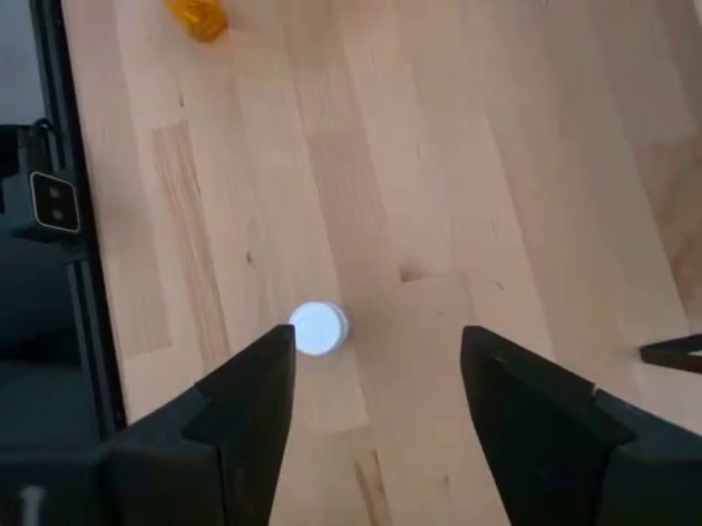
For this image, determine the depth of the white cap near column 318, row 329. No need to be exact. Answer in a sentence.
=> Along the camera's viewing axis, the white cap near column 318, row 329 is 30cm out.
If you measured straight from pixel column 347, row 458 to the white cap near column 318, row 329 with a ruler, what would you get? No need to be exact. Answer in a sentence.
=> The Euclidean distance from pixel column 347, row 458 to the white cap near column 318, row 329 measures 11cm.
At what distance from the camera does pixel column 225, row 173 appear? No need to be exact. Answer in a sentence.
=> From where the picture was taken, pixel column 225, row 173 is about 38cm away.
What's the z-distance of pixel column 347, row 458 from the camera? No need to be exact. Answer in a sentence.
=> Along the camera's viewing axis, pixel column 347, row 458 is 34cm out.
is pixel column 575, row 133 closer than 10cm to the camera
=> no
Depth estimate for pixel column 566, row 205, please. No need to be exact. Answer in a sentence.
=> From the look of it, pixel column 566, row 205 is 35cm from the camera.
Range to pixel column 699, row 304? No need to be exact. Answer in a sentence.
=> Along the camera's viewing axis, pixel column 699, row 304 is 33cm out.
